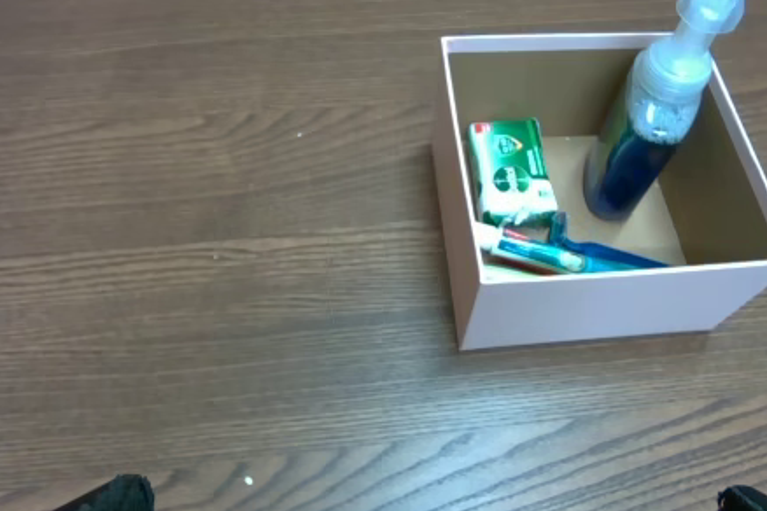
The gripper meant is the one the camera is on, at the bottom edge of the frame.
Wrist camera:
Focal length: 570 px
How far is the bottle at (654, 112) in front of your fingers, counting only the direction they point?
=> ~305 millimeters
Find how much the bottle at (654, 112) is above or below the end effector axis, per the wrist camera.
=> up 24 millimeters
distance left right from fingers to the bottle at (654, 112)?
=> right 135 millimeters
